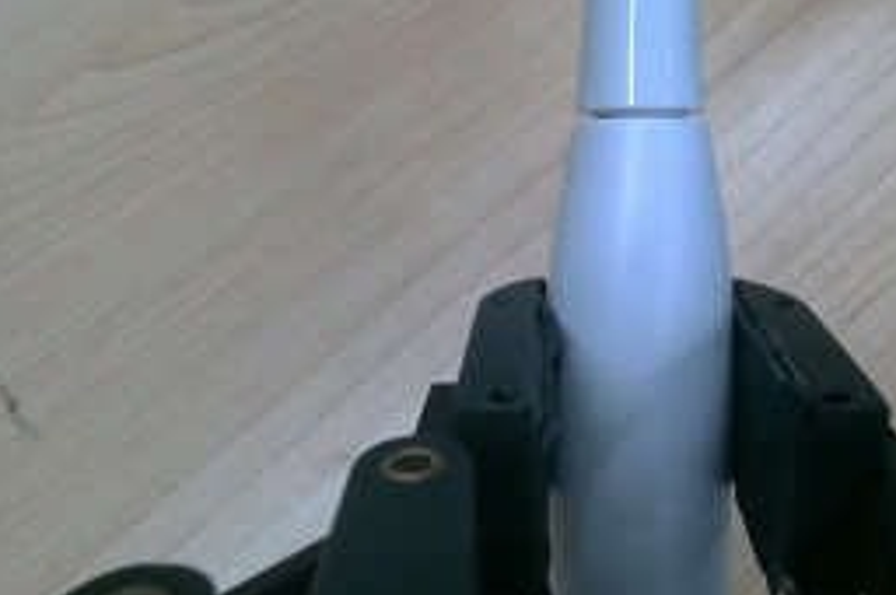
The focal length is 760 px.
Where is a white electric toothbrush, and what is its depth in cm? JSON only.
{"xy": [642, 264], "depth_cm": 8.8}
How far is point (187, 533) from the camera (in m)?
0.173
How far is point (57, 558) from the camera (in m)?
0.173
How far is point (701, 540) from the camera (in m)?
0.093
